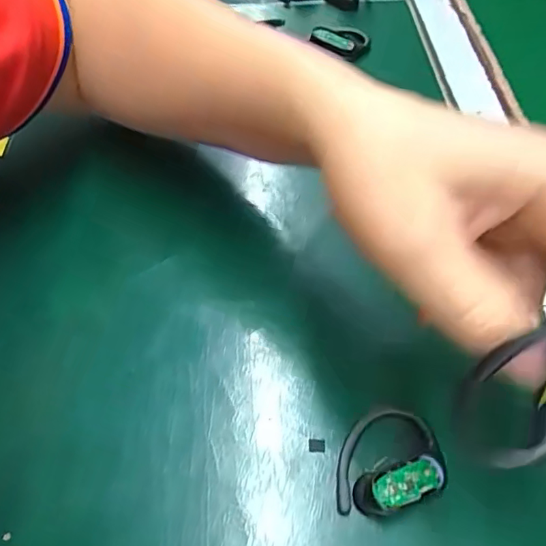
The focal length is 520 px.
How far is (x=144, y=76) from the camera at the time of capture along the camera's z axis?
0.241 meters

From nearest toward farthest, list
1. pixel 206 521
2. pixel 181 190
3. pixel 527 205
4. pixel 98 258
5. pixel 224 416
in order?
pixel 527 205 < pixel 206 521 < pixel 224 416 < pixel 98 258 < pixel 181 190

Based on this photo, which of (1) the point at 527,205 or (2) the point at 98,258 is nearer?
(1) the point at 527,205

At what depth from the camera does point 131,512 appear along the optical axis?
0.683 ft

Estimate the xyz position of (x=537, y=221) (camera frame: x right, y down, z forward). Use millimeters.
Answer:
(73, -14, 147)

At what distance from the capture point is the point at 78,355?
0.247 meters

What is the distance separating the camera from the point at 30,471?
0.714 ft

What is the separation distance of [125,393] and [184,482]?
0.048 metres

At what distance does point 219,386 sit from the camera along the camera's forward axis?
0.241 meters

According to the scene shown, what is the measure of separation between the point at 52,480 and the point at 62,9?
22.4cm

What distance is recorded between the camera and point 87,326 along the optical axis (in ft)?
0.835

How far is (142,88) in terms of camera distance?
244 mm

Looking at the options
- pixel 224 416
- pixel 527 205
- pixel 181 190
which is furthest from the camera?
pixel 181 190

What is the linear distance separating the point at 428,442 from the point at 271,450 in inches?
2.60

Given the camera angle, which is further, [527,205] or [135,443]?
[135,443]

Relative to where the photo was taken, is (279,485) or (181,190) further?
(181,190)

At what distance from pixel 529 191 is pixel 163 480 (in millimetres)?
174

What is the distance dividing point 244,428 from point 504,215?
5.53 inches

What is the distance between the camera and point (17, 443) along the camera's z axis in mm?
225

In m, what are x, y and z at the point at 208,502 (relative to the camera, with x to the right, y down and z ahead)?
(-0.026, 0.093, 0.211)

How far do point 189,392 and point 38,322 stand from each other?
0.089 m

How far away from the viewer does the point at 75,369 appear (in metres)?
0.243

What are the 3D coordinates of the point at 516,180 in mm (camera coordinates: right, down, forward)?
(66, -25, 142)
